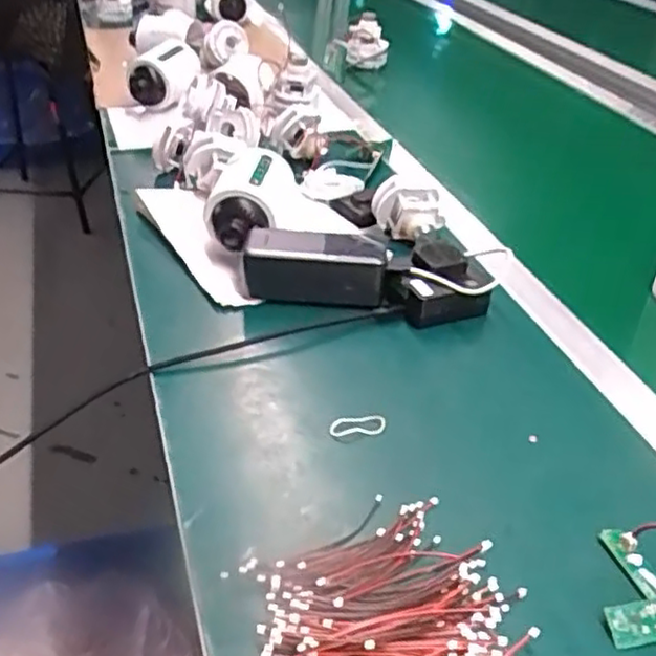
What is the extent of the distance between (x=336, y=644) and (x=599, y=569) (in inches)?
7.08

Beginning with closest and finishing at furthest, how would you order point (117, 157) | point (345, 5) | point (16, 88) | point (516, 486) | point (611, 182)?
point (516, 486) → point (117, 157) → point (611, 182) → point (345, 5) → point (16, 88)

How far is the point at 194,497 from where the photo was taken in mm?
483

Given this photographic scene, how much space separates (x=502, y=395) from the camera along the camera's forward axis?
58.2 cm

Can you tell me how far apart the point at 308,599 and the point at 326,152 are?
2.019ft

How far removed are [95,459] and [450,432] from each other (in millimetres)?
1150

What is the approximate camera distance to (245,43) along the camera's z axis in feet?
3.75

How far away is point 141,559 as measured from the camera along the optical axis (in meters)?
0.98

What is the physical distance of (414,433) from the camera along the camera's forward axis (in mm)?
544

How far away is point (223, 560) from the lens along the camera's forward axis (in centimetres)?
43.5

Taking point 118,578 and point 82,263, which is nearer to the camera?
point 118,578

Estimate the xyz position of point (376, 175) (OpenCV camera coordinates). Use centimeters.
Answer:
(6.0, -19.0, 92.0)

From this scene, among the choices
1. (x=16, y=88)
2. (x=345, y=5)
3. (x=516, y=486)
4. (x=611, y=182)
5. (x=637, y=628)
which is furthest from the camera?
(x=16, y=88)

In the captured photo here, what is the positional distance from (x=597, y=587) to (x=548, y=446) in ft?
0.39

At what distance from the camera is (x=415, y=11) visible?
1377mm

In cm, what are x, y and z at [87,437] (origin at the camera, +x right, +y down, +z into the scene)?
(-52.3, 23.8, 155.0)

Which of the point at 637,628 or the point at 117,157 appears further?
the point at 117,157

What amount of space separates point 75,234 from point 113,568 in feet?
4.83

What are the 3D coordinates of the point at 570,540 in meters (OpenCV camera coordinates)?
(0.157, 0.138, 0.470)

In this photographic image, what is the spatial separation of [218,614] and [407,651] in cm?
10.8

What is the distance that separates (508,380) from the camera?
0.60m

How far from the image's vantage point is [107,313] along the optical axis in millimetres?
2175

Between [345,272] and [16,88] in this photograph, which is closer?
[345,272]
